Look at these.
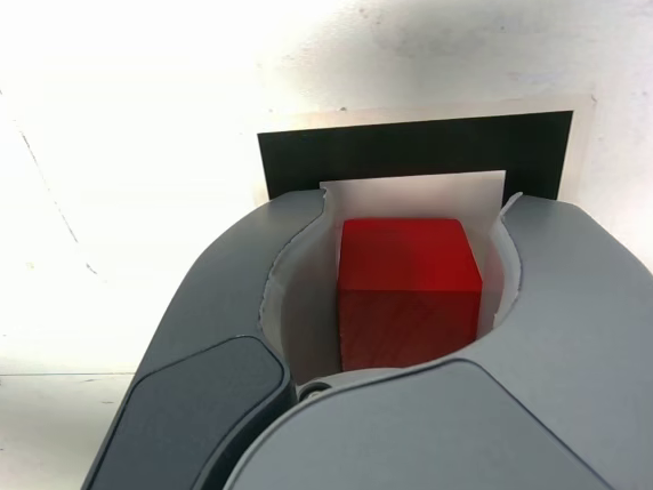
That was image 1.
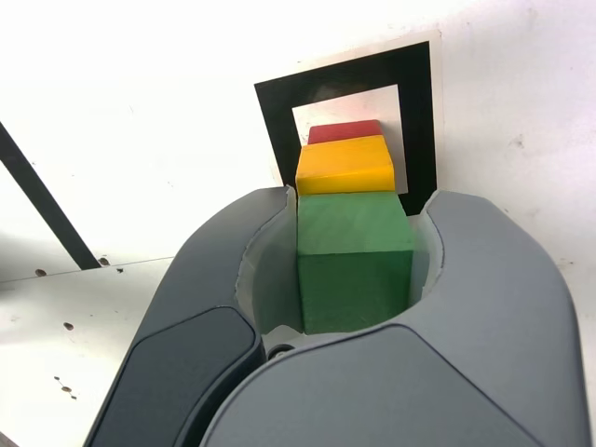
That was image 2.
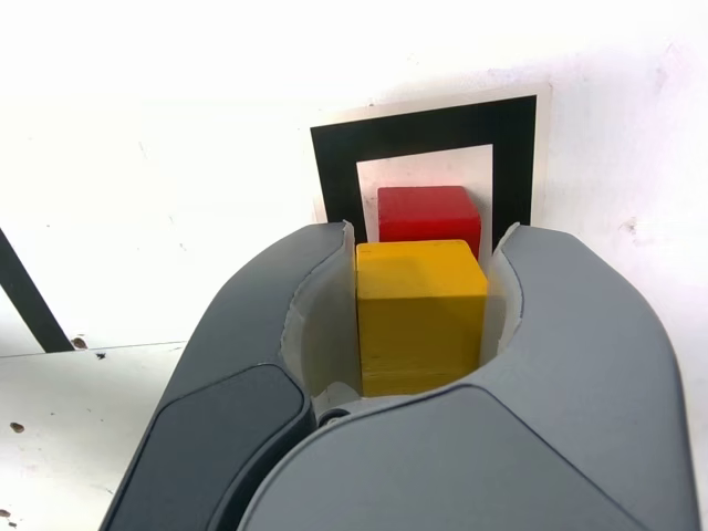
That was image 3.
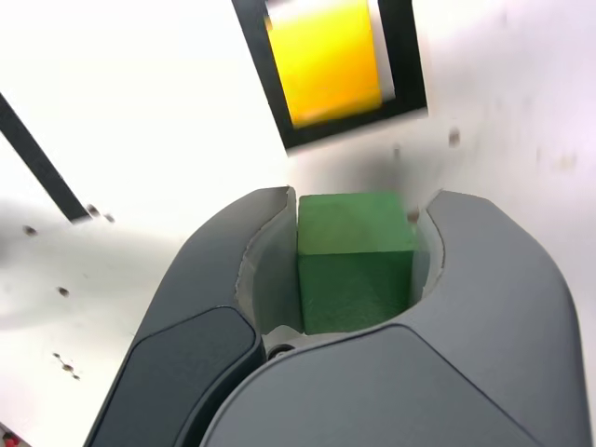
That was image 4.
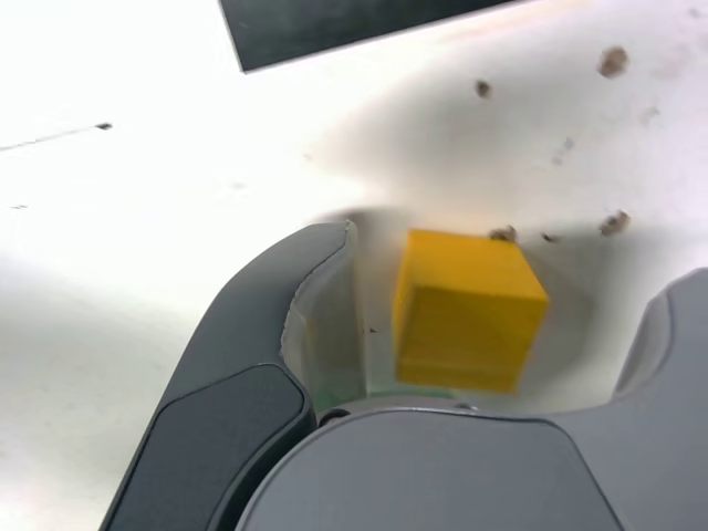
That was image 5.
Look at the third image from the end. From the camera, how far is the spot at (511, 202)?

20.4 centimeters

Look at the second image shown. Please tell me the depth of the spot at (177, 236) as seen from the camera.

27.6 centimeters

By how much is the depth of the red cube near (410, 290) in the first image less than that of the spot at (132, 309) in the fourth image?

22.4 centimeters

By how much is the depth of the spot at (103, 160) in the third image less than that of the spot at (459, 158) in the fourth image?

4.7 centimeters

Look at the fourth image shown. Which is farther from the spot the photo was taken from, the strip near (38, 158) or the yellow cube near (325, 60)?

The strip

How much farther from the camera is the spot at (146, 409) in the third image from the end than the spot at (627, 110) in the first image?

15.5 centimeters

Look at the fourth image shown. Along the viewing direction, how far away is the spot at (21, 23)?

22.2 centimeters

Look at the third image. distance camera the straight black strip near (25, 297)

24.5 centimeters

